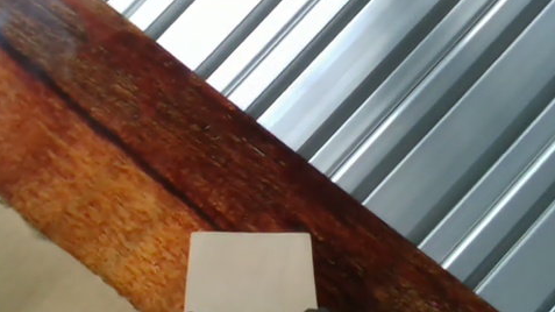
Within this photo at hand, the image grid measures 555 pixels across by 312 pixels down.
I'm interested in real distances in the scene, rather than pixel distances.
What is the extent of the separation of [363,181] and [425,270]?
62mm

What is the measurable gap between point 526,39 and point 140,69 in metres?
0.234

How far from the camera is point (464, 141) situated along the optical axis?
0.315 meters

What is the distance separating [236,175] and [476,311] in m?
0.157

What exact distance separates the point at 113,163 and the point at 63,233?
0.165 ft

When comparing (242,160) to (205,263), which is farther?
(242,160)

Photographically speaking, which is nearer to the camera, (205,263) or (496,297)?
(205,263)

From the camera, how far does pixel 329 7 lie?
32.8 cm

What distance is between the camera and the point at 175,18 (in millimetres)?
327

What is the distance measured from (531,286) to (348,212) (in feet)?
0.363

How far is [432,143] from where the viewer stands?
31.5 centimetres

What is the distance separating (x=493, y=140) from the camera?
0.315 meters

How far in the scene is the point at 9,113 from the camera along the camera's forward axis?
0.318 metres

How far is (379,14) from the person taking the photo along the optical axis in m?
0.327

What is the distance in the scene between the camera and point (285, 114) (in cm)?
31.8

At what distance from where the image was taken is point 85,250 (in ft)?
1.002

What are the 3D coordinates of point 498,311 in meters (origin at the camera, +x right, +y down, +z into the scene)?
(0.125, 0.088, 0.301)

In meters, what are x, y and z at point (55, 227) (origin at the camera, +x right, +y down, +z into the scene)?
(-0.132, 0.042, 0.307)

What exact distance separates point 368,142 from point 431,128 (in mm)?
38

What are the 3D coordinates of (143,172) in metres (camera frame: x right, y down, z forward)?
(-0.080, 0.010, 0.312)
